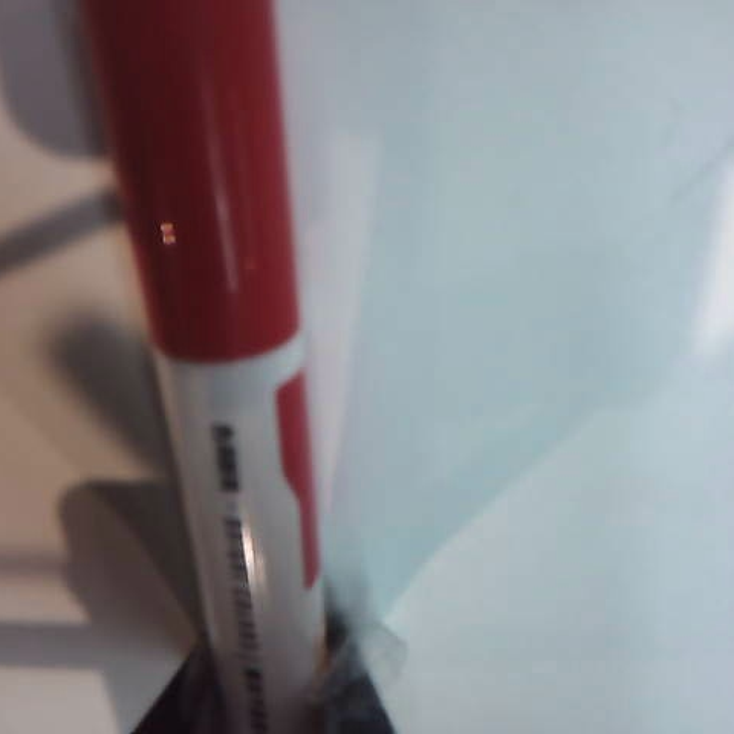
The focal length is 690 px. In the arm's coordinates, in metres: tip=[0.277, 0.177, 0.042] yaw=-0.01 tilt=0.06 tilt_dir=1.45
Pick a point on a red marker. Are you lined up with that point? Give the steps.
Red marker: pixel (207, 230)
Going straight down, the gripper lands at: (280, 635)
Offset right in the image ≈ -0.005 m
Offset up in the image ≈ 0.057 m
Image right, in the arm's axes = (cos(yaw), sin(yaw)) = (cos(-0.01), sin(-0.01)) = (1.000, -0.010)
Image up, in the arm's axes = (-sin(yaw), cos(yaw)) = (0.010, 1.000)
Move = offset right × image right + offset up × image up = -0.005 × (1.000, -0.010) + 0.057 × (0.010, 1.000) = (-0.004, 0.057) m
Goal = tip + move = (0.277, 0.177) + (-0.004, 0.057) = (0.273, 0.234) m
Distance to move = √((-0.004)² + 0.057²) = 0.057 m
Lined up (within 0.02 m)? 0.057 ≥ 0.02, so no
